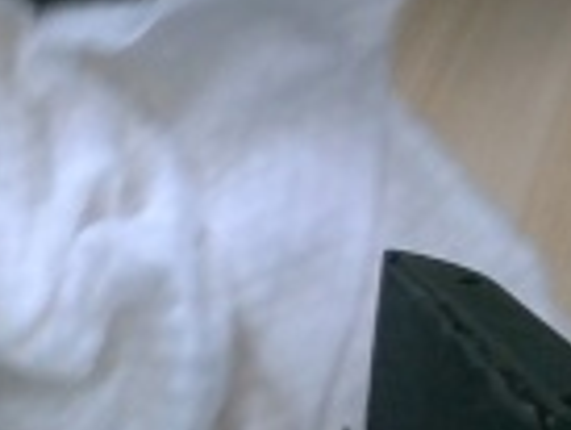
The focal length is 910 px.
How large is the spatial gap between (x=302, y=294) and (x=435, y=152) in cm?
4.7

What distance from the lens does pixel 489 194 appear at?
0.15 m

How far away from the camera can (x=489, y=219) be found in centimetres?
14.5

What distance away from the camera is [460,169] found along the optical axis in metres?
0.15

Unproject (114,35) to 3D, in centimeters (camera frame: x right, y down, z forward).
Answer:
(-2.0, -2.1, 10.7)

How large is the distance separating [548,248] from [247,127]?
0.06m

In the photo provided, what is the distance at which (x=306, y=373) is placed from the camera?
0.11 meters

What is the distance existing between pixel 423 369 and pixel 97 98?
4.7 cm

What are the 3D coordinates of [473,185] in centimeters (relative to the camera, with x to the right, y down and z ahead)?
(2.8, -0.4, 14.9)

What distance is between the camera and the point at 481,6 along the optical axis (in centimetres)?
17.6

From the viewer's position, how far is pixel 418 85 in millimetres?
162

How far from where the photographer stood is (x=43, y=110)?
0.10 metres

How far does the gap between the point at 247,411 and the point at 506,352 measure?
0.04 metres

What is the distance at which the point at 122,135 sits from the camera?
105 mm

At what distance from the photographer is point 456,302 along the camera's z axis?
8.6 centimetres

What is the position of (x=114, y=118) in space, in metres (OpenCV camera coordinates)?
(-0.020, -0.011, 0.104)

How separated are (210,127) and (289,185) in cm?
1.2
